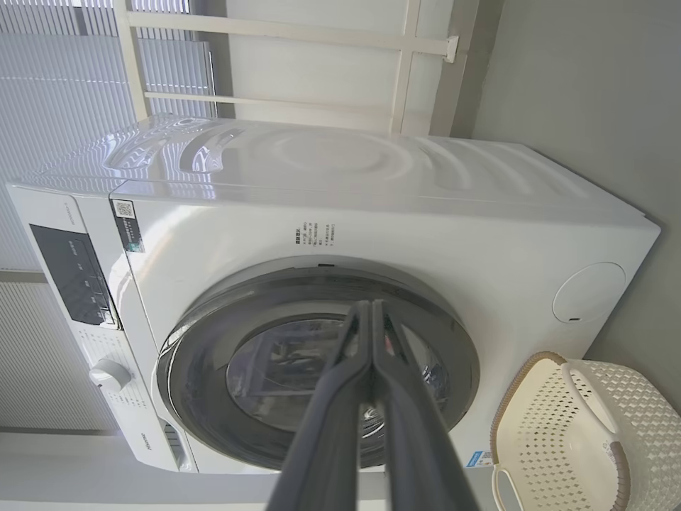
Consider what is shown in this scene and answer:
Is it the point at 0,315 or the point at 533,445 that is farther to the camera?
the point at 0,315

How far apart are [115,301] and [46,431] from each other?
1.967 meters

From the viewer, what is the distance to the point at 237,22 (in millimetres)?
890

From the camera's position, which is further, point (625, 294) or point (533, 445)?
point (533, 445)

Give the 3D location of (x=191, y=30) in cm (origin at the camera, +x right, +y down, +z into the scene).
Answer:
(-37.8, -57.2, 88.6)

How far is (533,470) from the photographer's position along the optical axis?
0.559 metres

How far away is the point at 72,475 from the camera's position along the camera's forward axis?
62.99 inches

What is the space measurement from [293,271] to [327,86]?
2.721 ft

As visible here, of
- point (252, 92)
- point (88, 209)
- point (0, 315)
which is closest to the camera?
point (88, 209)

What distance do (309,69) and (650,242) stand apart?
0.934 m

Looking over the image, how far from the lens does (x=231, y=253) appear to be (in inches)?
15.98

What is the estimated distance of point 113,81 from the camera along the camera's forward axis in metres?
1.016

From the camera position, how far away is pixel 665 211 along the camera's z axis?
0.422 m

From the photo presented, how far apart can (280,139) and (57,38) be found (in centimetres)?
89.5

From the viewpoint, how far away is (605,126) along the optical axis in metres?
0.531

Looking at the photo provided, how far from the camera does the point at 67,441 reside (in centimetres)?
174.1

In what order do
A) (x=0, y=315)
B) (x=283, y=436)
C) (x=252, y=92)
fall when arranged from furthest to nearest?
(x=0, y=315), (x=252, y=92), (x=283, y=436)

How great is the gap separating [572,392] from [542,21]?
2.490 ft

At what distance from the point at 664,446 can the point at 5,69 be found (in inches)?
64.11

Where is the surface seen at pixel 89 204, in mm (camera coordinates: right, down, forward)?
(-270, -55, 383)

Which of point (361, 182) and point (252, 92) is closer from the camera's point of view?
point (361, 182)

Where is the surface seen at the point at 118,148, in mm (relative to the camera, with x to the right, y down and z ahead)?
(-310, -149, 494)

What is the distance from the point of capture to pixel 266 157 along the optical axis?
0.486 meters
